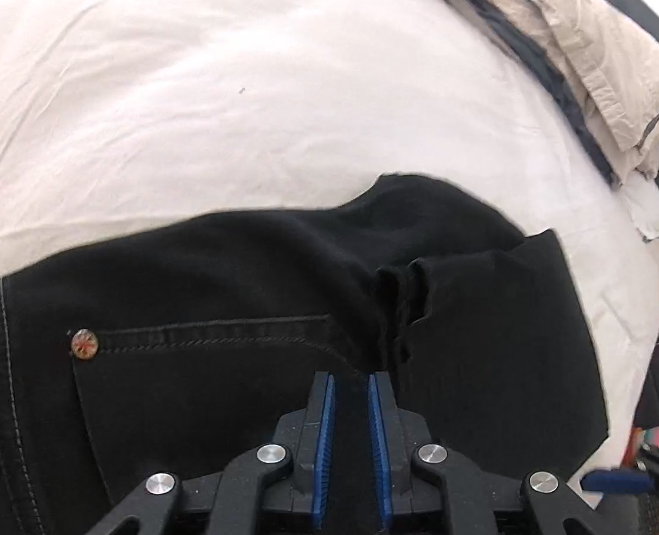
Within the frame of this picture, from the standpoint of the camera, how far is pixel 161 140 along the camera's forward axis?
188mm

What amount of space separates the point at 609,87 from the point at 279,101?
1.04 m

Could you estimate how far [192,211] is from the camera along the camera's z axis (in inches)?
7.12

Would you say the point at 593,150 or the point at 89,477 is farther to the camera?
the point at 593,150

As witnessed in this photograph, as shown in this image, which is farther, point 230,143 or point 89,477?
point 230,143

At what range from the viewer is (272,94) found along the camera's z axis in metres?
0.25

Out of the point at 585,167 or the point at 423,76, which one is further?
the point at 585,167

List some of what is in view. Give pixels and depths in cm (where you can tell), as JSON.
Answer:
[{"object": "small patterned rivet", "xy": [85, 344]}, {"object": "white bed sheet", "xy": [185, 106], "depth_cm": 20.6}]

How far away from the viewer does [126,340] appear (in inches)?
4.96

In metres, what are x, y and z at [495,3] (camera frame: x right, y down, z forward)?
(0.492, -0.836, 0.817)

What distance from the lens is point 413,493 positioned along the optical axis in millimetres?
66

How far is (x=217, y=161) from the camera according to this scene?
0.20 metres

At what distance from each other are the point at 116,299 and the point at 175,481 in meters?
0.09

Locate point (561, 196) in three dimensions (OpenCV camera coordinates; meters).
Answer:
(0.375, -0.123, 0.498)

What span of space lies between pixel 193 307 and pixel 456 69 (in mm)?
544

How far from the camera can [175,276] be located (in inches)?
5.53

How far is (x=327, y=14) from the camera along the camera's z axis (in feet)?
1.20

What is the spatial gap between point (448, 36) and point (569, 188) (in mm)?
372
